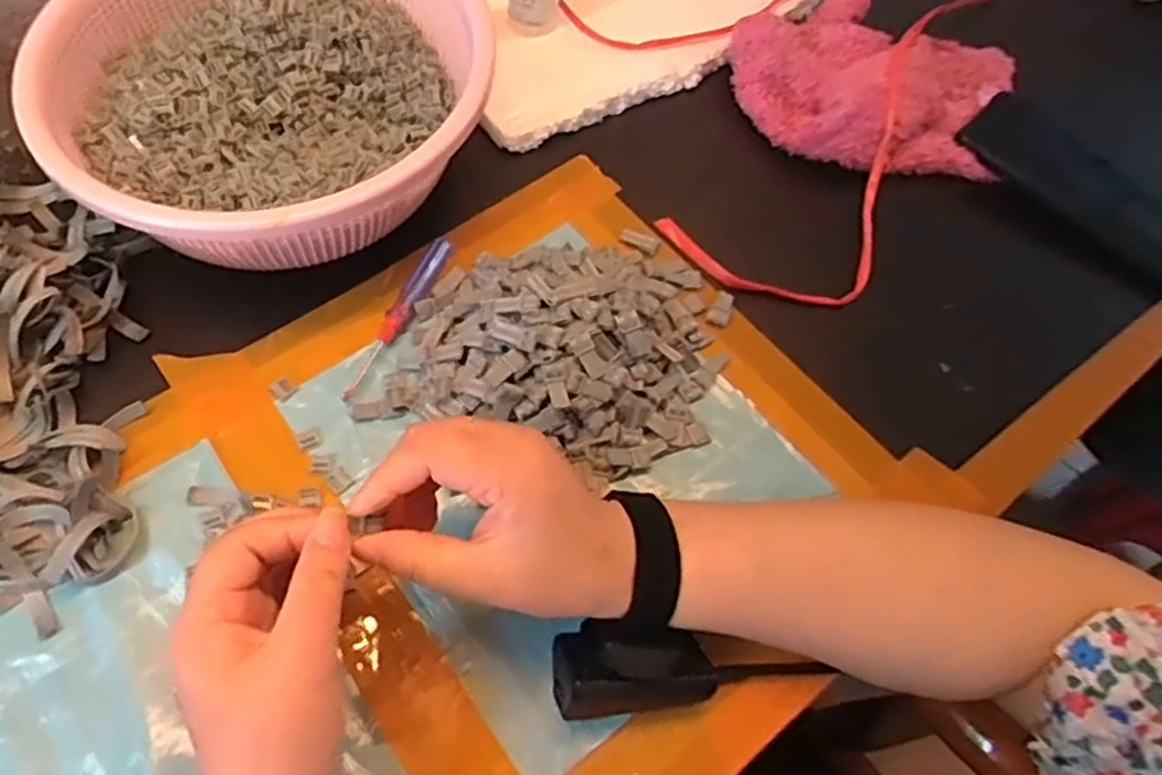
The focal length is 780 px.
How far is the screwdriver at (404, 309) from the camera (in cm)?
47.0
